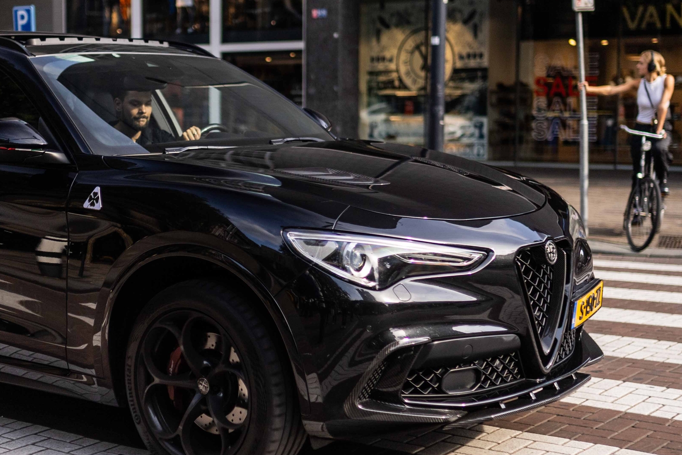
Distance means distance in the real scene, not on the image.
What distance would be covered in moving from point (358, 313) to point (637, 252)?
8682mm

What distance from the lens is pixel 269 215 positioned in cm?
414

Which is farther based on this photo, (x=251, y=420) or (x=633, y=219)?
(x=633, y=219)

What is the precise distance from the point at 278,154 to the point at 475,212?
0.93 m

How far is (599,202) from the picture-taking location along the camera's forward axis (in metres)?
16.9

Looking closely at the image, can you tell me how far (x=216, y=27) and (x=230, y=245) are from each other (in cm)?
2425

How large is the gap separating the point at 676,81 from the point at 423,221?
20.2 m

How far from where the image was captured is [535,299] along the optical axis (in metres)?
4.50

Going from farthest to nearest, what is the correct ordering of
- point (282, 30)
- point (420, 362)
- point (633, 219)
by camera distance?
point (282, 30) → point (633, 219) → point (420, 362)

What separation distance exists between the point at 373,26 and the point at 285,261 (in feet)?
72.0

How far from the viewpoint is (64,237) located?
4.62 metres

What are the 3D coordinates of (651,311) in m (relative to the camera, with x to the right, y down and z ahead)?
(2.21, 0.60, 8.41)

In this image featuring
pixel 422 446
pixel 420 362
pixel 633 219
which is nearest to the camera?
pixel 420 362

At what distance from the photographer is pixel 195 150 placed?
4870 mm

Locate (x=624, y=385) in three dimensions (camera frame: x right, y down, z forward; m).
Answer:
(1.48, 0.83, 6.17)

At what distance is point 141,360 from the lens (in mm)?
4414

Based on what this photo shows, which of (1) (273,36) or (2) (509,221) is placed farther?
(1) (273,36)

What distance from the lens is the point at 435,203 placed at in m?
4.43

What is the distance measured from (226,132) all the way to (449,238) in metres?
1.45

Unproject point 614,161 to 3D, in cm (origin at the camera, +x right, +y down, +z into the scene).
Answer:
(560, -135, 2422)

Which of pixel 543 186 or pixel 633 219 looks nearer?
pixel 543 186

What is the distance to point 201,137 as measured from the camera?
514cm

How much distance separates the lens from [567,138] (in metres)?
24.7
